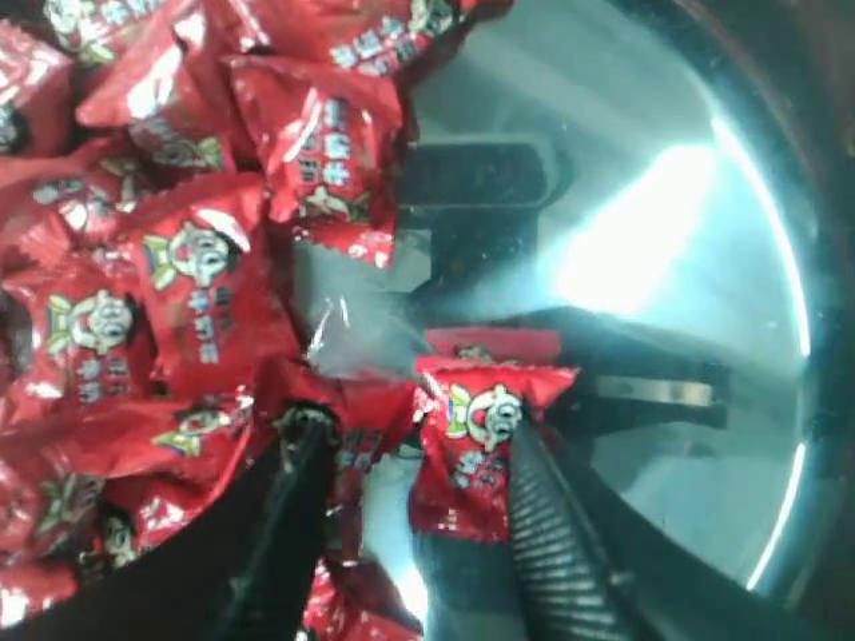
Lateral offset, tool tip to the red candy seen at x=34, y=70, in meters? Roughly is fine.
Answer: left 0.06 meters
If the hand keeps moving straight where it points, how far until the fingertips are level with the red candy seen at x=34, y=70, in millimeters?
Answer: 11 millimeters
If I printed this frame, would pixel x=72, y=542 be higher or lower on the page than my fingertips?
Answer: lower
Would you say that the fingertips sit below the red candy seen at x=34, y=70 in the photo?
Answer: yes
